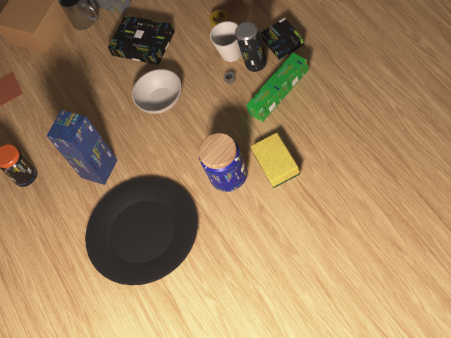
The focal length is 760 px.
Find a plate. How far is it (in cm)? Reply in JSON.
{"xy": [141, 231], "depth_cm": 170.6}
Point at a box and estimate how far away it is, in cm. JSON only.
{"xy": [282, 39], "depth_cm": 184.3}
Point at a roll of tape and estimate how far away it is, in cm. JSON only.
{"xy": [218, 15], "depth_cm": 194.8}
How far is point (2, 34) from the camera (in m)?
2.034
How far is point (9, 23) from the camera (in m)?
1.988
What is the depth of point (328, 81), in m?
1.791
